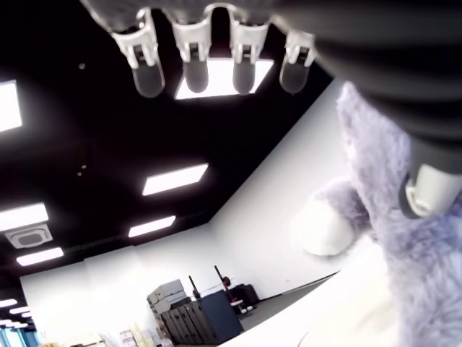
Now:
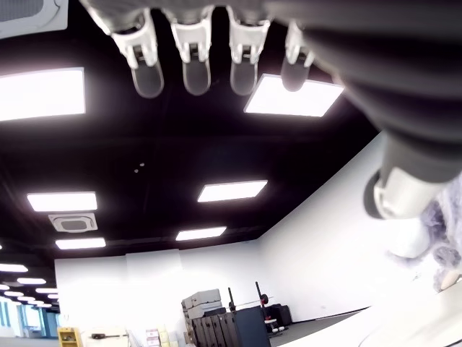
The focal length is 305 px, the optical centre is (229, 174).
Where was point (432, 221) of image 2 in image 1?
[353, 213]
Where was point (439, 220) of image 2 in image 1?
[361, 210]
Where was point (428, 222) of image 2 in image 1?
[348, 214]
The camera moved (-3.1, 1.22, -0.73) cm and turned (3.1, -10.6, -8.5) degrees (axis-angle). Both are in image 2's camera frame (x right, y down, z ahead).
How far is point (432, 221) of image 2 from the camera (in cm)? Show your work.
In image 1: (353, 213)
Lens distortion: too large to triangulate
Estimated depth ≈ 14.2 cm
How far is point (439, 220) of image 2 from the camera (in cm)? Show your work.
In image 1: (361, 210)
Lens distortion: too large to triangulate
Estimated depth ≈ 14.1 cm
